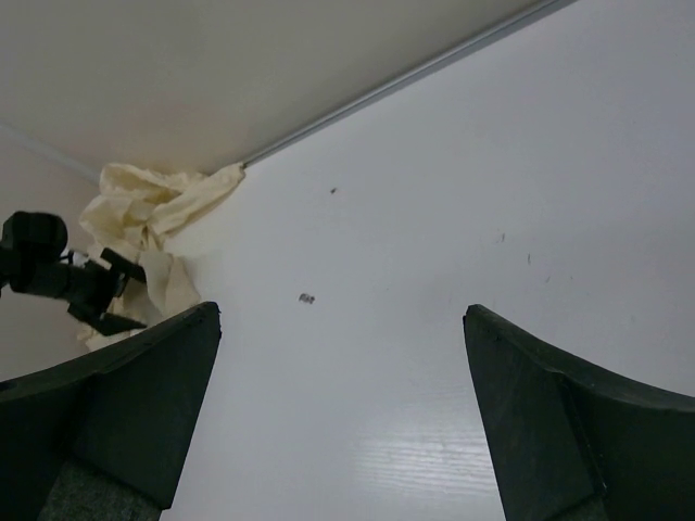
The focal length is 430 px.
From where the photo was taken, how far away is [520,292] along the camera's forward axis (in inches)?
15.44

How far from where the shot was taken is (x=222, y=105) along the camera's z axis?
2.405ft

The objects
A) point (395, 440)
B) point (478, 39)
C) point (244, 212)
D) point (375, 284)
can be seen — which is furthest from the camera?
point (244, 212)

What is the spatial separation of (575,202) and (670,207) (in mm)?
75

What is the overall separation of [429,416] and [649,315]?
201 mm

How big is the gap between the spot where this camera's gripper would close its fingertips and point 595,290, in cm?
29.1

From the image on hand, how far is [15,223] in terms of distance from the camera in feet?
1.938

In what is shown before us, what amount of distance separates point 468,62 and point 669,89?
253mm

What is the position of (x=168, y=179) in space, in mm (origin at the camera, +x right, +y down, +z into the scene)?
(-387, -160, 872)

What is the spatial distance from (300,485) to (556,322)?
305mm

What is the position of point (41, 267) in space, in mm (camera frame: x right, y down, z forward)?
(-441, 14, 589)

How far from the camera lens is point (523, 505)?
9.7 cm

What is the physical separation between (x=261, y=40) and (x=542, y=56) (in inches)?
15.26

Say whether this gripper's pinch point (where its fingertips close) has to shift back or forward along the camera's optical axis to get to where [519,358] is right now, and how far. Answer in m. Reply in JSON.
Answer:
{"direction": "back", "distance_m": 0.050}

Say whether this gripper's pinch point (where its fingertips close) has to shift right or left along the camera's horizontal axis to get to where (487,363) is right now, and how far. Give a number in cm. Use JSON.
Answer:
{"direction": "right", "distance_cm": 4.4}

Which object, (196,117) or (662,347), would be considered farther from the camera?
(196,117)

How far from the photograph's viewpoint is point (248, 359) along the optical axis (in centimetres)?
57.6

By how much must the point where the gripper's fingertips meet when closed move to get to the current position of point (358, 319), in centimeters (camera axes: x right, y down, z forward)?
(0.8, 5.3, 34.3)

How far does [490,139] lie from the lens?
1.614ft

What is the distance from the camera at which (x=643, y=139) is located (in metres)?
0.385

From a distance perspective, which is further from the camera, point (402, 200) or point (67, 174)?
point (67, 174)

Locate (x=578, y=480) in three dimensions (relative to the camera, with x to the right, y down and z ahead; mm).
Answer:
(38, 39, 73)

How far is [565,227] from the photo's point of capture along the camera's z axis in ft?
1.292

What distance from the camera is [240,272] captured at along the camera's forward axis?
0.675 metres

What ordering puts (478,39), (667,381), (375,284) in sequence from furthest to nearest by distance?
1. (478,39)
2. (375,284)
3. (667,381)

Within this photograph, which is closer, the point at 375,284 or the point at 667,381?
the point at 667,381

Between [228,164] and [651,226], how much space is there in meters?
0.748
